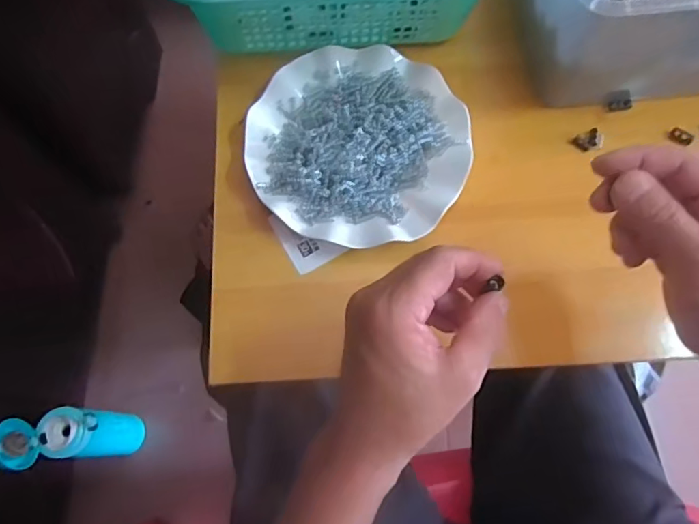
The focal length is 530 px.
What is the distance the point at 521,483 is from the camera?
1.499 ft

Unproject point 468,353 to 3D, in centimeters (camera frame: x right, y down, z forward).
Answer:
(6.4, 4.9, 28.4)

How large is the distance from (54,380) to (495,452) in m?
0.643

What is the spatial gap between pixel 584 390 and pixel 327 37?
0.389 meters

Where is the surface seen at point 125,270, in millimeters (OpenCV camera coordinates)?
(-402, 15, 949)

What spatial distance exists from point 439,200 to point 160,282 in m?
0.726

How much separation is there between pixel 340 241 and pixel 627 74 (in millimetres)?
300

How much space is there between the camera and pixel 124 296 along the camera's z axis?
93.8 cm

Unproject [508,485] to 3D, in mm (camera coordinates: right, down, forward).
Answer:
(138, 193, 458)

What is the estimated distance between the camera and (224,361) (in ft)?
1.291

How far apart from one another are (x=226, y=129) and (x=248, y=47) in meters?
0.074

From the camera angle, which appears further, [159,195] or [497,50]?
[159,195]

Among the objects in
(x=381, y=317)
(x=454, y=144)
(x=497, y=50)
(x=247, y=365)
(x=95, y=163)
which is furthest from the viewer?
(x=95, y=163)

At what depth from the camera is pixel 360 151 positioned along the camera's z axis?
42.9cm

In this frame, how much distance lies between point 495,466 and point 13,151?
67.4 centimetres

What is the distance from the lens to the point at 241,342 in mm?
401

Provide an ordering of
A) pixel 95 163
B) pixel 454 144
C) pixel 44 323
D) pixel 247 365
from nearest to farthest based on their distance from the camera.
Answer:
pixel 247 365 < pixel 454 144 < pixel 44 323 < pixel 95 163

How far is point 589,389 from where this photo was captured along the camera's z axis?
0.474 metres

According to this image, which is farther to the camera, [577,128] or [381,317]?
[577,128]

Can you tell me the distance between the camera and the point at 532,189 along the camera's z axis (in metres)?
0.459

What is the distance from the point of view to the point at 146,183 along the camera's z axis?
3.315ft

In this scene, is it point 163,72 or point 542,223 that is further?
point 163,72

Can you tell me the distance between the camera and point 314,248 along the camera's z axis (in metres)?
0.432
